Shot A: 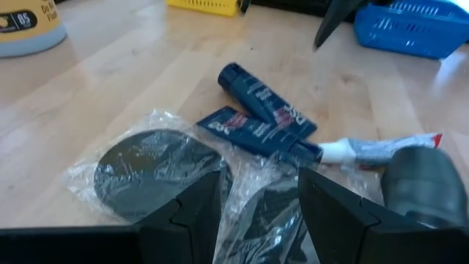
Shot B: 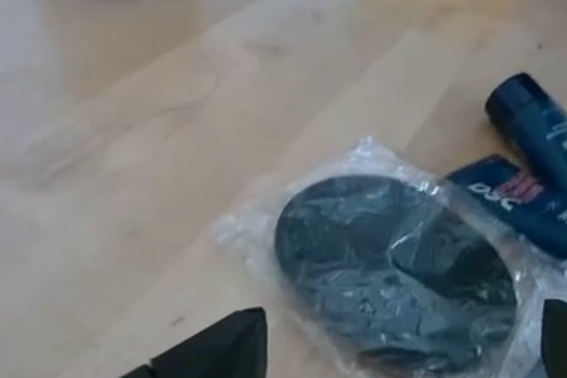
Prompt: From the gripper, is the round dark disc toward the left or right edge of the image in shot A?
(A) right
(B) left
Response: (B) left

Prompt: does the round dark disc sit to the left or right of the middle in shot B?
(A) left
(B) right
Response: (B) right

